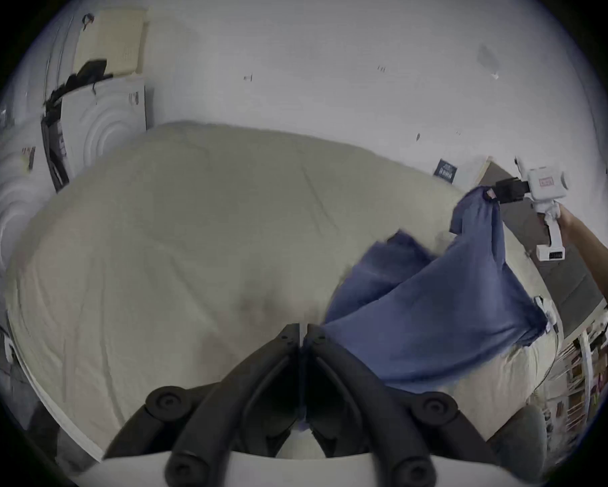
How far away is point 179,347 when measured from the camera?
0.488ft

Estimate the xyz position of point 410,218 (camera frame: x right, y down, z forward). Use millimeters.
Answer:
(270, -65, 430)

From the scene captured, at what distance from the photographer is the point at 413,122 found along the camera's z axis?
0.809 metres

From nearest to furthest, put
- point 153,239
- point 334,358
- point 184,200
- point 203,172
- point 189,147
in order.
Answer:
point 334,358 → point 153,239 → point 184,200 → point 203,172 → point 189,147

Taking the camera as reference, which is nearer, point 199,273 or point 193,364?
point 193,364

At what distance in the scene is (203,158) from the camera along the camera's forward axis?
43.6 cm

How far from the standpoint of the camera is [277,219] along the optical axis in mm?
312

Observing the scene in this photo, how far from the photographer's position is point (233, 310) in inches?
7.59

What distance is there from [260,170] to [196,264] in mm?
296

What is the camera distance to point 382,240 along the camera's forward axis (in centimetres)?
33.2

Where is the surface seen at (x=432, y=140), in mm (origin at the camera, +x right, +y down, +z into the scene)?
(767, -618, 863)

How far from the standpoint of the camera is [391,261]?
0.940 ft

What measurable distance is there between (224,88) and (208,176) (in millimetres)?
776

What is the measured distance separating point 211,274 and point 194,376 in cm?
12.2

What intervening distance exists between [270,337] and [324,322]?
0.063 m

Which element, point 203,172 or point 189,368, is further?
point 203,172

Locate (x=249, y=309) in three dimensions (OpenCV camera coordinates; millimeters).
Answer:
(-60, 73, 198)

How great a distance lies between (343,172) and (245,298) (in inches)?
18.19

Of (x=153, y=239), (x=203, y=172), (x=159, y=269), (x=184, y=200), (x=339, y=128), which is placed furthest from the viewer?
(x=339, y=128)

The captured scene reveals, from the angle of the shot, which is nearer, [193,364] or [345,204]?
[193,364]

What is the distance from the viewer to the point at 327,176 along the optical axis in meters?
0.486

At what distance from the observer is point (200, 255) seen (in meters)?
0.231

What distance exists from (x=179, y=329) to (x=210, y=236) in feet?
0.460
